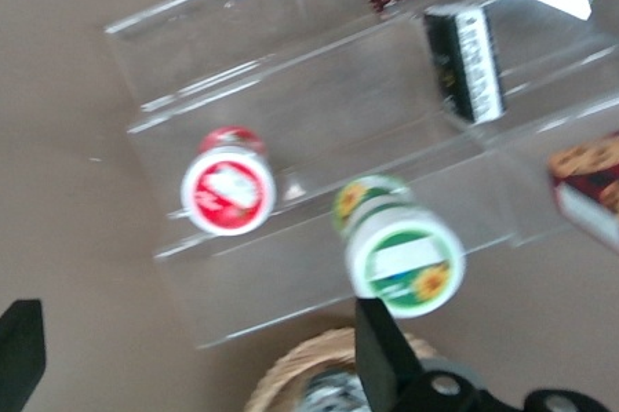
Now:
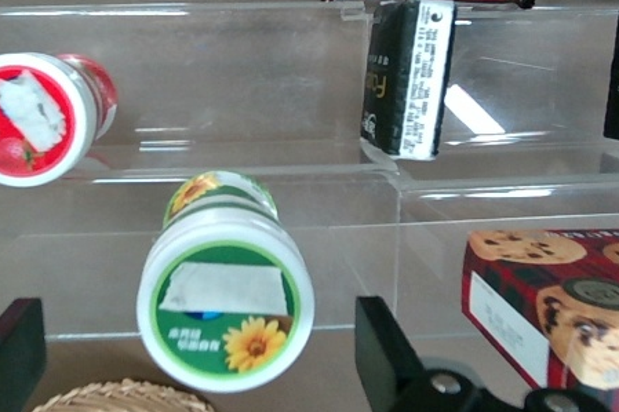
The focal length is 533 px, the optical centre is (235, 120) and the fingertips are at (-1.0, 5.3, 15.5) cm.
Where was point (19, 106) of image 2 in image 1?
[227, 186]
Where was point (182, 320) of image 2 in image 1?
[385, 282]
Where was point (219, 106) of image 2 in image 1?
[334, 125]
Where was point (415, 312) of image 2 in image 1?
[526, 223]
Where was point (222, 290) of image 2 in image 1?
[401, 259]
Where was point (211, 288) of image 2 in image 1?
[394, 261]
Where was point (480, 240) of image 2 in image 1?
[555, 163]
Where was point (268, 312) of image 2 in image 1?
[432, 262]
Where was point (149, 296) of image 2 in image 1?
[362, 276]
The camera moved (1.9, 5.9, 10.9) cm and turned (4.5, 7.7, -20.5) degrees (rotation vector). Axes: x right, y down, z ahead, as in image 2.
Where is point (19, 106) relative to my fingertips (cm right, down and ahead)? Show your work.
Match in image 1: (227, 186)
Lens distortion: small
Corrected for the turn = (227, 186) rotated by (-4.5, -7.7, 20.5) degrees = (125, 209)
Disparity in x = 125 - 19 = 106 px
Pixels from centre = 125 - 235 = -110 px
Depth = (focal length × move right - pixels from centre × move ahead) / disparity = (533 × 1.9 - (-110) × 10.9) / 106 = (1012.7 - (-1199)) / 106 = 2211.7 / 106 = 20.9 cm
Right of the camera = (x - centre x) × depth / focal length = (19 - 235) × 20.9 / 533 = -8.5 cm
Down from the camera = (y - centre y) × depth / focal length = (106 - 120) × 20.9 / 533 = -0.5 cm
Offset = (right, down, depth) - fingertips = (-8.5, -0.5, 20.9) - (-1.0, 5.3, 15.5) = (-7.5, -5.8, 5.4) cm
Between the fingers? no
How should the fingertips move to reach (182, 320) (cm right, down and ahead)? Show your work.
Match in image 1: (385, 282)
Lens distortion: small
Corrected for the turn = (385, 282) rotated by (-4.5, -7.7, 20.5) degrees = (241, 355)
Disparity in x = 241 - 182 = 59 px
Pixels from centre = 241 - 235 = 6 px
Depth = (focal length × move right - pixels from centre × move ahead) / disparity = (533 × 1.9 - 6 × 10.9) / 59 = (1012.7 - 65.4) / 59 = 947.3 / 59 = 16.1 cm
Right of the camera = (x - centre x) × depth / focal length = (182 - 235) × 16.1 / 533 = -1.6 cm
Down from the camera = (y - centre y) × depth / focal length = (320 - 120) × 16.1 / 533 = 6.0 cm
Offset = (right, down, depth) - fingertips = (-1.6, 6.0, 16.1) - (-1.0, 5.3, 15.5) = (-0.6, 0.7, 0.6) cm
Between the fingers? yes
